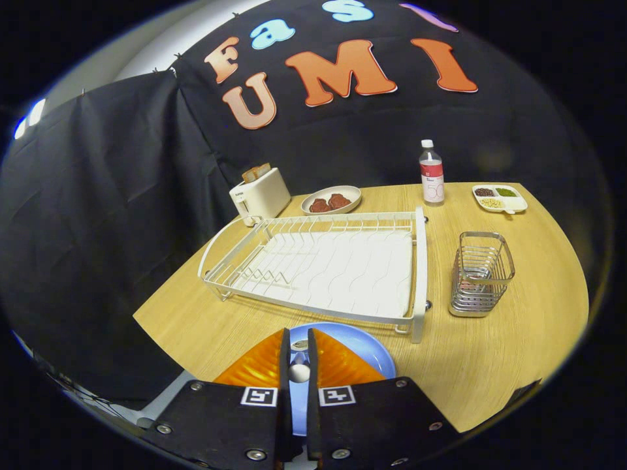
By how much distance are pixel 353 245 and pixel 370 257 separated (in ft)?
0.191

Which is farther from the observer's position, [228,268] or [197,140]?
[197,140]

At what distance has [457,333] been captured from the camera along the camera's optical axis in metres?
0.198

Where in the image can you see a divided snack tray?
[499, 197]

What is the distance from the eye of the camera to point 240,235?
677 millimetres

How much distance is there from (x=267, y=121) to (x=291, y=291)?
0.784m

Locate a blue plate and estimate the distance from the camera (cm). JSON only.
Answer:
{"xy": [361, 348], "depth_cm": 22.4}

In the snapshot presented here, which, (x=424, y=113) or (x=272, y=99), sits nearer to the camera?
(x=424, y=113)

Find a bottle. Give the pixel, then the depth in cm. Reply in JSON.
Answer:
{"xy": [431, 173], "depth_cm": 44.0}

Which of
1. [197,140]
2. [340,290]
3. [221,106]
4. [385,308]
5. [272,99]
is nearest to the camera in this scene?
[385,308]

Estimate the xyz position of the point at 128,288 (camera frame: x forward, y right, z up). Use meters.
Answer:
(0.739, -0.919, -0.299)

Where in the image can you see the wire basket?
(480, 274)

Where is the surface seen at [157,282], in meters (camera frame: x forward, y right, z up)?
(0.864, -0.800, -0.279)

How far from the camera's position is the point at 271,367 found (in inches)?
3.34

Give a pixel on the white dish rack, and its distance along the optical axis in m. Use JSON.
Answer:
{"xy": [420, 274], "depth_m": 0.194}

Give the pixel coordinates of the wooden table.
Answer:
[499,372]

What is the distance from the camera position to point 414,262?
34.5cm

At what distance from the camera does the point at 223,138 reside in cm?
90.2

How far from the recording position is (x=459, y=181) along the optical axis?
58.0cm

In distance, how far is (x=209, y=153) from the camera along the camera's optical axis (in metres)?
0.955

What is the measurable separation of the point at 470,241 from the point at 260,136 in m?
0.884

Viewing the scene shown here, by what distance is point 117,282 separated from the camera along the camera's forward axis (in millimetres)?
687

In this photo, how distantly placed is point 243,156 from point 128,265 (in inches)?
33.43
